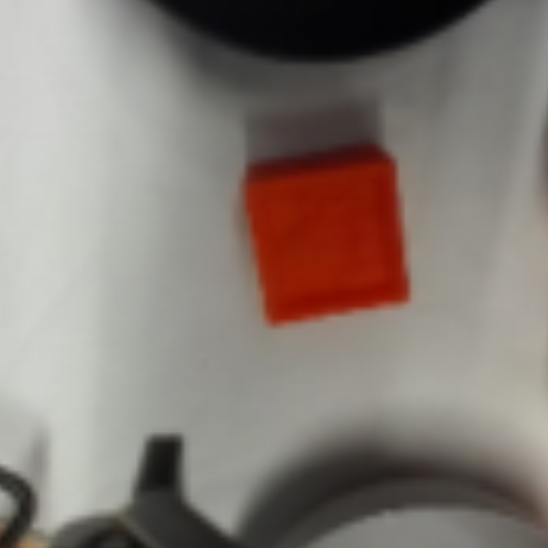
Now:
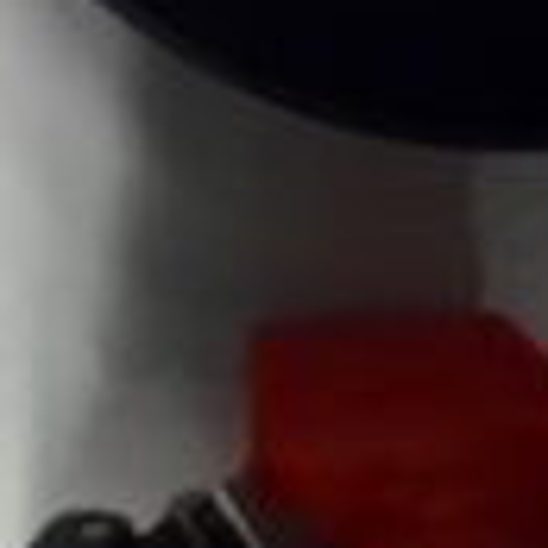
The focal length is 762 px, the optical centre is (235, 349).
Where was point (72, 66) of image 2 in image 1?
[147, 49]
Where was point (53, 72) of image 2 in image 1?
[138, 52]
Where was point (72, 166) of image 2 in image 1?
[148, 99]
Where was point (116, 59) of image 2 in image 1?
[169, 45]
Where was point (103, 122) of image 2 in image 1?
[163, 76]
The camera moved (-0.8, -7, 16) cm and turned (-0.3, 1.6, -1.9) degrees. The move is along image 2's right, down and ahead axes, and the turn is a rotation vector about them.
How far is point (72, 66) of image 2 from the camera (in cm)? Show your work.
Match in image 1: (147, 49)
Lens distortion: small
With the camera's turn undone = (147, 49) rotated by (0.3, -1.6, 1.9) degrees = (135, 40)
Parallax in x = 135 - 72 = 63 px
Pixels from centre = 135 - 235 = -100 px
Depth = (focal length * move right - pixels from centre * move ahead) / parallax = (762 * (-0.8) - (-100) * 16) / 63 = (-609.6 - (-1600)) / 63 = 990.4 / 63 = 15.7 cm
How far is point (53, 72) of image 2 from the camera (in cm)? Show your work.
Match in image 1: (138, 52)
Lens distortion: small
With the camera's turn undone = (138, 52) rotated by (0.3, -1.6, 1.9) degrees = (126, 43)
Parallax in x = 126 - 53 = 73 px
Pixels from centre = 126 - 235 = -109 px
Depth = (focal length * move right - pixels from centre * move ahead) / parallax = (762 * (-0.8) - (-109) * 16) / 73 = (-609.6 - (-1744)) / 73 = 1134.4 / 73 = 15.5 cm
